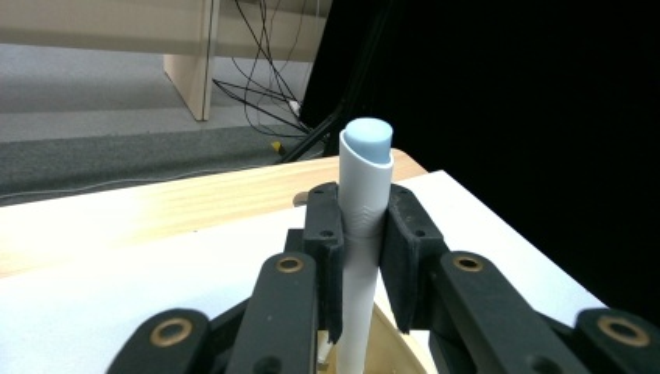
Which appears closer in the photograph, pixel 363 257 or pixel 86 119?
pixel 363 257

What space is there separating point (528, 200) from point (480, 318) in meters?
1.19

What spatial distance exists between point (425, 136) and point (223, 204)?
105.3cm

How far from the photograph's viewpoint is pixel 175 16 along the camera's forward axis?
4.389 ft

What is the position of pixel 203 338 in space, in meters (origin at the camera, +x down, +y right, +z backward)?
(0.024, -0.020, -0.053)

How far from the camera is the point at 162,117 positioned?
164.3 centimetres

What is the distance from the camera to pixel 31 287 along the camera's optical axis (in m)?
0.24

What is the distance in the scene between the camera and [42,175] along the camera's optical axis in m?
1.17

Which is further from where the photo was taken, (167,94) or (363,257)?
(167,94)

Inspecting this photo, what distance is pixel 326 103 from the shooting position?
5.044 feet

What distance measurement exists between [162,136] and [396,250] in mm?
1661

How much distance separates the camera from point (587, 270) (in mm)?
998

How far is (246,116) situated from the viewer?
6.202 feet

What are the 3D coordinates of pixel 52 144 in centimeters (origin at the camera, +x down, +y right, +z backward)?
(-16.7, -106.9, -128.9)

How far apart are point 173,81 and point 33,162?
0.87m

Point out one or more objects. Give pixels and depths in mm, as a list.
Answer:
- white pen [366, 226]: 94 mm

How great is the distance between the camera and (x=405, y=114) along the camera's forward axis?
52.68 inches

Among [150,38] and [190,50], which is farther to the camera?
[190,50]
